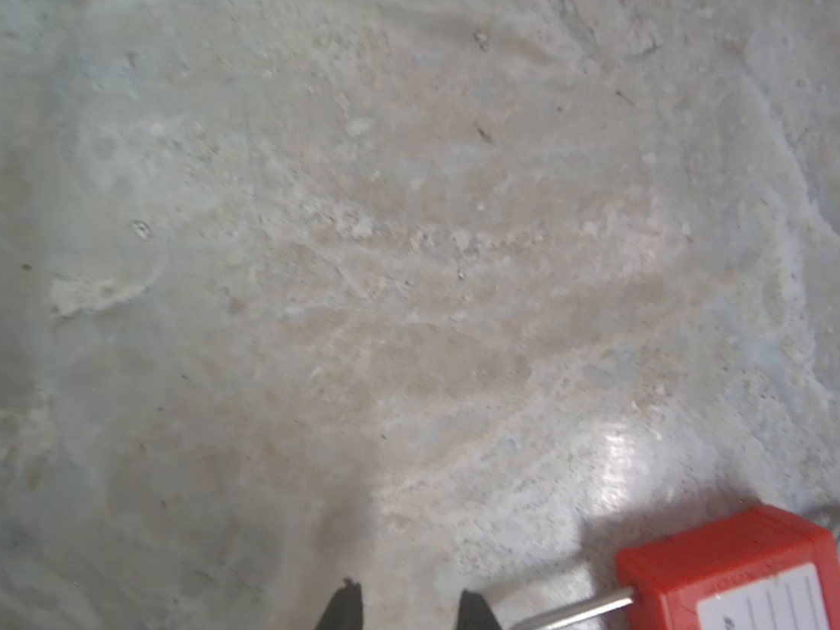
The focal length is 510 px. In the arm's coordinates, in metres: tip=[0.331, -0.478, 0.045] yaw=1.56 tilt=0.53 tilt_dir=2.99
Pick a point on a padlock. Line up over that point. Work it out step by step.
Padlock: at (733, 596)
Spot straight below the gripper: (391, 543)
Offset right in the image ≈ 0.078 m
Offset up in the image ≈ -0.008 m
Image right, in the arm's axes = (cos(yaw), sin(yaw)) = (cos(1.56), sin(1.56)) = (0.011, 1.000)
Image up, in the arm's axes = (-sin(yaw), cos(yaw)) = (-1.000, 0.011)
Move = offset right · image right + offset up · image up = 0.078 · (0.011, 1.000) + (-0.008) · (-1.000, 0.011) = (0.009, 0.078) m
Target = tip + move = (0.331, -0.478) + (0.009, 0.078) = (0.340, -0.400) m
Length of the move = √(0.009² + 0.078²) = 0.079 m
Lined up to begin with (within 0.02 m)? 0.079 ≥ 0.02, so no
